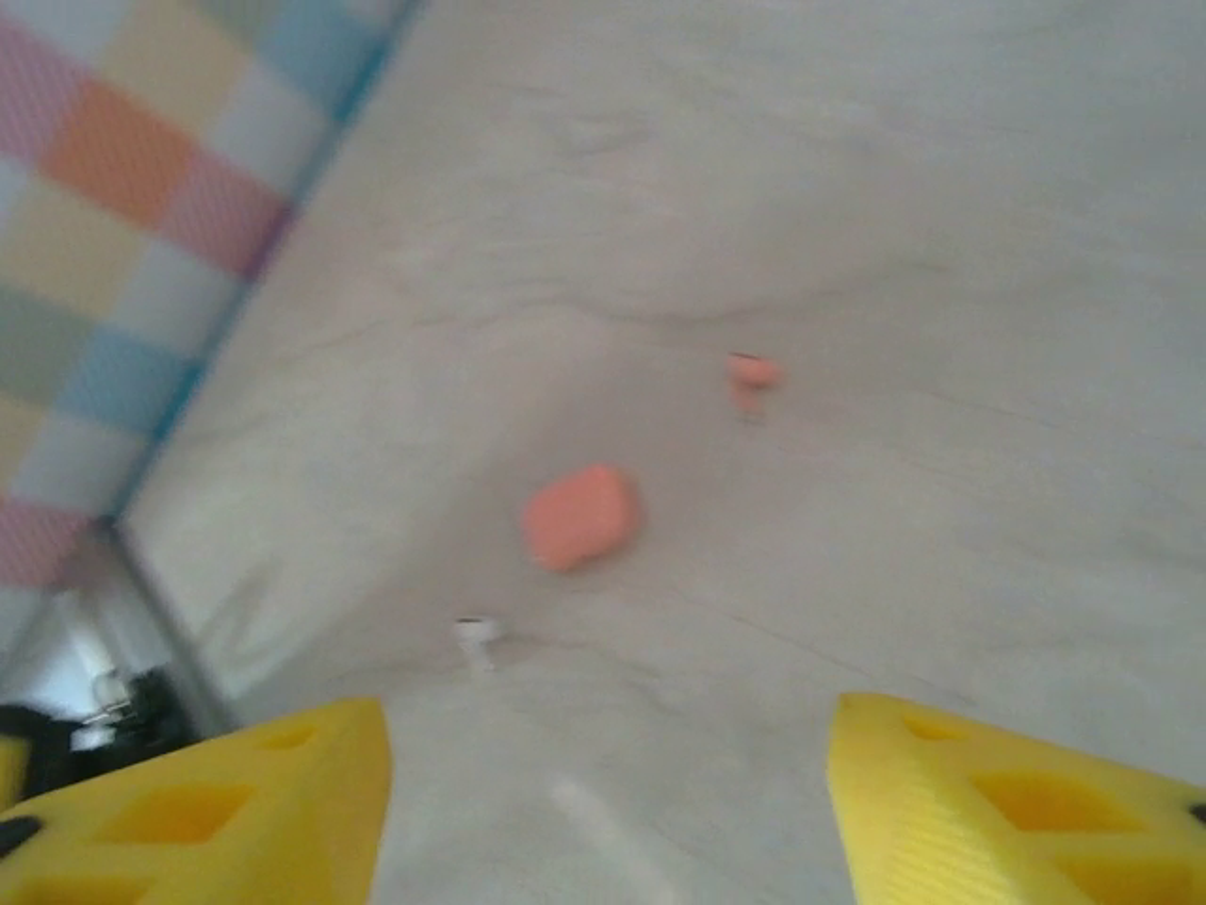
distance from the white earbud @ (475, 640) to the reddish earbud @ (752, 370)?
20.2 centimeters

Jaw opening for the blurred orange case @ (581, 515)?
6.4 centimeters

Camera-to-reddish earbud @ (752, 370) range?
35.3 centimeters

